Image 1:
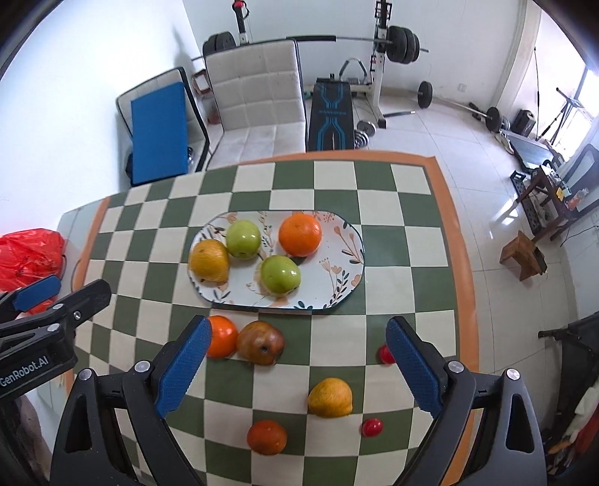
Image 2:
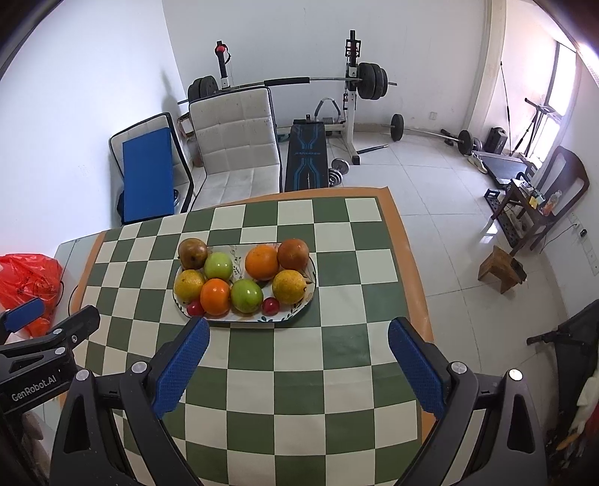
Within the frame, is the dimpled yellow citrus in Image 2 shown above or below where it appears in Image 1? Above.
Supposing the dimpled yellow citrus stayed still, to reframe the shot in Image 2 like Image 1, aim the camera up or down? Up.
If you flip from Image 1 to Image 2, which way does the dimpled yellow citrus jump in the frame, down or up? Up.
